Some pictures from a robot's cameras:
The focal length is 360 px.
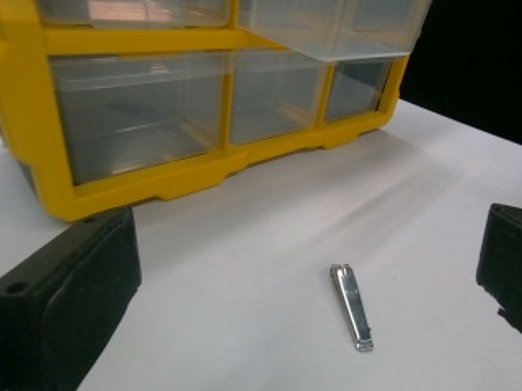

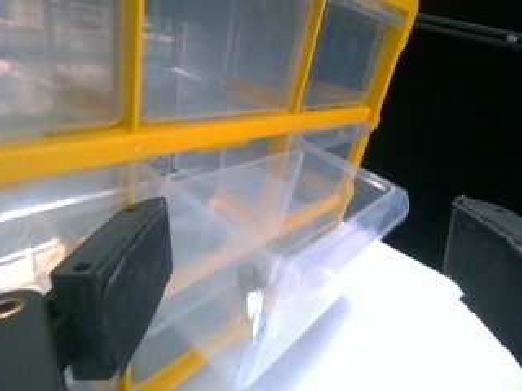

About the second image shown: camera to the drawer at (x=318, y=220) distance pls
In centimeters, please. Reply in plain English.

The image puts the drawer at (x=318, y=220) at a depth of 20.1 centimeters.

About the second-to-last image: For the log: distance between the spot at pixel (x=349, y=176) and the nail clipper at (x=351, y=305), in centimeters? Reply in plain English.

The distance from the spot at pixel (x=349, y=176) to the nail clipper at (x=351, y=305) is 16.6 centimeters.

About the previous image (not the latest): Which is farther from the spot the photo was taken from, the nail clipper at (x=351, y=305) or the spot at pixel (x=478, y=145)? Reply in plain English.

Of the nail clipper at (x=351, y=305) and the spot at pixel (x=478, y=145), the one sitting further away is the spot at pixel (x=478, y=145).

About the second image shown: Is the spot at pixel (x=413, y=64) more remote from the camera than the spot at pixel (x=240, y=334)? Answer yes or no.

yes

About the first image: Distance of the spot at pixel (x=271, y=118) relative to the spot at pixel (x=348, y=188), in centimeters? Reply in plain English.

The distance separating the spot at pixel (x=348, y=188) and the spot at pixel (x=271, y=118) is roughly 9.7 centimeters.

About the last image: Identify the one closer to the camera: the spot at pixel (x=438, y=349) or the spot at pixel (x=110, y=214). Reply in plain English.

Of the spot at pixel (x=438, y=349) and the spot at pixel (x=110, y=214), the lower depth value goes to the spot at pixel (x=110, y=214).

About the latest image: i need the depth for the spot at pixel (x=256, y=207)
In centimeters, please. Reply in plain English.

The image puts the spot at pixel (x=256, y=207) at a depth of 19.0 centimeters.

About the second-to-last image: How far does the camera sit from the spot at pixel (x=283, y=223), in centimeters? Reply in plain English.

The range from the camera to the spot at pixel (x=283, y=223) is 27.4 centimeters.

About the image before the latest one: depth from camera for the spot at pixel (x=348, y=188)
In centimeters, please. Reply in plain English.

The distance from the camera to the spot at pixel (x=348, y=188) is 33.0 centimeters.

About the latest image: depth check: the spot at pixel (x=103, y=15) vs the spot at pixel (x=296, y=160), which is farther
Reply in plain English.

Of the spot at pixel (x=103, y=15) and the spot at pixel (x=296, y=160), the more remote from the camera is the spot at pixel (x=296, y=160).

